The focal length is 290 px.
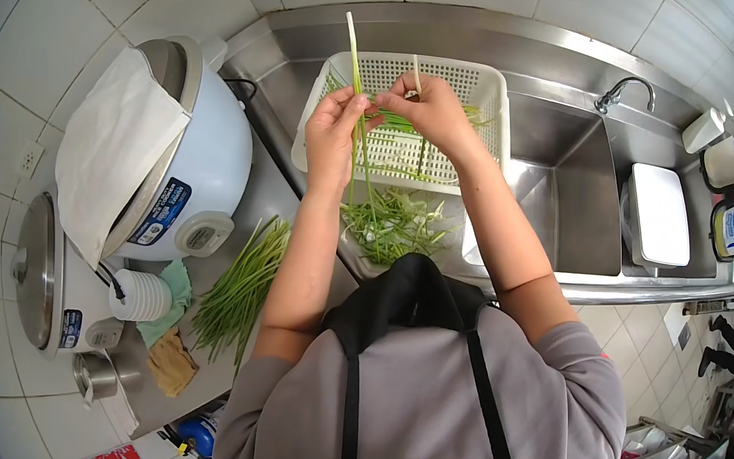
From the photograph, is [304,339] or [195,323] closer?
[304,339]

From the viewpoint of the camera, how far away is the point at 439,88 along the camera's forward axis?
264 millimetres

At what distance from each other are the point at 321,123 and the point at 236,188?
0.988 feet

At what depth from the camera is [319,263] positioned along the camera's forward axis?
345 mm

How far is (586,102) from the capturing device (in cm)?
56.2

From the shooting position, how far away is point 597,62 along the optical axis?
0.512 m

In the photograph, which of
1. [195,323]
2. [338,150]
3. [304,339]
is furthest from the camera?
[195,323]

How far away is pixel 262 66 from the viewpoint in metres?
0.693

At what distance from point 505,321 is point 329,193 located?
231 millimetres

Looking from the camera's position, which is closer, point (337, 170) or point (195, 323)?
point (337, 170)

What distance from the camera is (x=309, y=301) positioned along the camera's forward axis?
34.9 centimetres

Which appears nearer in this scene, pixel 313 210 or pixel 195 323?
pixel 313 210

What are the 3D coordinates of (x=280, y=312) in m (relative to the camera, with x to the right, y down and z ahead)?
(-0.108, 0.104, 0.345)

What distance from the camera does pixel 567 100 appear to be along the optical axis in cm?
57.7

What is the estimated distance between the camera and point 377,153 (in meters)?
0.618

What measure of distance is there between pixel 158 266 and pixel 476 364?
0.705m

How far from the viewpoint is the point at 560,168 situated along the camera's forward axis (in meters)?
0.849

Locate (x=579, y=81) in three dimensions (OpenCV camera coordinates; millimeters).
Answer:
(597, -408, 574)

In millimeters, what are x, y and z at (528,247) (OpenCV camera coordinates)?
(196, 24, 317)

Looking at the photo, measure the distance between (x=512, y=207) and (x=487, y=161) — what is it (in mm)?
68

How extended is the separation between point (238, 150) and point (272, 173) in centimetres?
18.1

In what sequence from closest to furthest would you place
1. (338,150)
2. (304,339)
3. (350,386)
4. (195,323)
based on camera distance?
1. (350,386)
2. (338,150)
3. (304,339)
4. (195,323)

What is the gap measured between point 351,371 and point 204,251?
40.8cm
